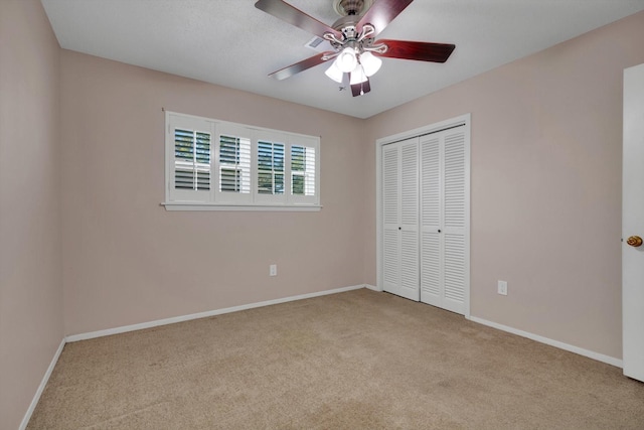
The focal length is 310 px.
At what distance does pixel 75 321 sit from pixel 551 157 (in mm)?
4200

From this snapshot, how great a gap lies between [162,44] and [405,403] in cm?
312

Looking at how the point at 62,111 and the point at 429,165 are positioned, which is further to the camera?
the point at 429,165

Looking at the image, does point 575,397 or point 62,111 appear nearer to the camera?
point 575,397

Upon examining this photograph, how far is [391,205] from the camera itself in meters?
4.14

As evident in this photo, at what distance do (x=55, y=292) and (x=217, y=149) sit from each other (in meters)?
1.83

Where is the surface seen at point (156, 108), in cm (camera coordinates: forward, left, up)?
(299, 159, 102)

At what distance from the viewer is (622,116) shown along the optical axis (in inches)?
85.8

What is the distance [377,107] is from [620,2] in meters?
2.34

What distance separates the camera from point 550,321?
256 centimetres

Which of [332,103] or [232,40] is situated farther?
[332,103]

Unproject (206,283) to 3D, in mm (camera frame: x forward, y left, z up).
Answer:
(3262, 1203, -715)

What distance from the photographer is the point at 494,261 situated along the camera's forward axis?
297 cm

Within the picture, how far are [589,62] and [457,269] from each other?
2.07m

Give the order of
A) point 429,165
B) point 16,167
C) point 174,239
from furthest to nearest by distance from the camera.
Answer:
point 429,165, point 174,239, point 16,167

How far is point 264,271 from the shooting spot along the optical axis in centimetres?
364

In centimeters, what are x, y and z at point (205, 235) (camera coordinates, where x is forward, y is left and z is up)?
(326, 121, -21)

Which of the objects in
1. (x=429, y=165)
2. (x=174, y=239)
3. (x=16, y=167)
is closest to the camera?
(x=16, y=167)

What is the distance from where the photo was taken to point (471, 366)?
2.20m

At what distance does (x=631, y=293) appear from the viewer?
202cm

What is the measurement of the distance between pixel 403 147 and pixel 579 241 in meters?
2.11

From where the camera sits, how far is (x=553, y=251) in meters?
2.55

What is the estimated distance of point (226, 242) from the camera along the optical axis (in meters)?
3.39
